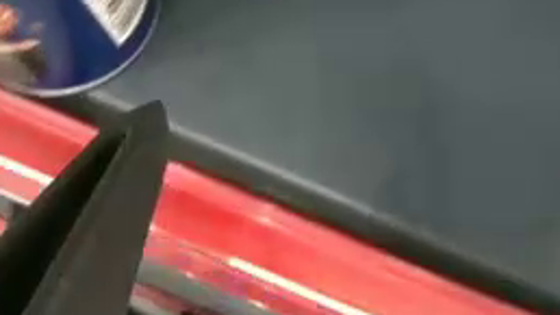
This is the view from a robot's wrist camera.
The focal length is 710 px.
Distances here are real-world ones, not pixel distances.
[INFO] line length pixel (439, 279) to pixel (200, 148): 8.7 cm.
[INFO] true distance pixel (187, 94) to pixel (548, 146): 12.0 cm.
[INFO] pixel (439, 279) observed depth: 21.6 cm.
